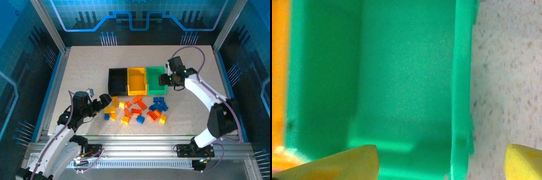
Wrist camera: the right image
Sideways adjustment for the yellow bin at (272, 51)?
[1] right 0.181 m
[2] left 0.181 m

2

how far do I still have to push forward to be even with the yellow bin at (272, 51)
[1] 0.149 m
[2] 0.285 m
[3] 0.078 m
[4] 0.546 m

1

